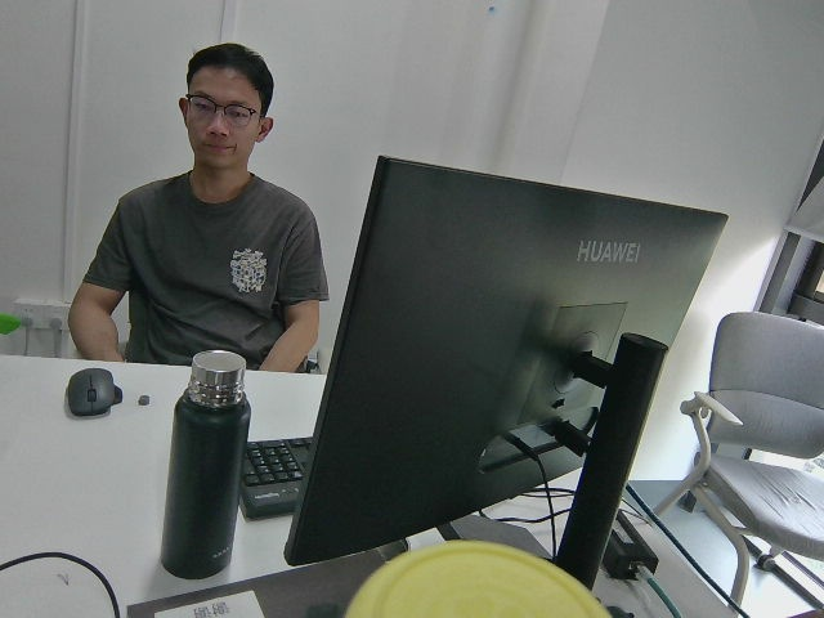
Reading this image like a line of Arabic text, which would you reach first, the dark monitor or the black bottle located at (210, 431)?
Answer:
the dark monitor
With the camera held level facing south, which way from centre lies the keyboard located at (273, 473), west or east?
Answer:
east
To move the view from the black bottle located at (210, 431) over to the dark monitor, should the frame pan right or left?
Answer:
right
If the picture were flipped upside down, would the dark monitor be above the black bottle located at (210, 431)?
Answer:
no
If you covered the right half of this photo with your hand, would most of the keyboard located at (273, 473) still be visible?
Answer:
yes
